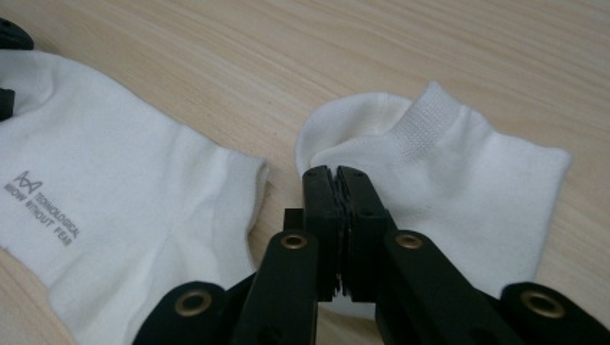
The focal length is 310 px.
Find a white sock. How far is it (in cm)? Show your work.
Location: (466, 181)
Opposite edges: (317, 112), (545, 232)
Apparent size = sqrt((545 - 317)^2 + (232 - 112)^2) = 258 px
Real size: about 8.7 cm
Distance = focal length * real size / apparent size = 310 * 8.7 / 258 = 10.5 cm
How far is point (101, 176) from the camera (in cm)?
13.5
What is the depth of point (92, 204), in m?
0.118
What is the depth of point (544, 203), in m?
0.102
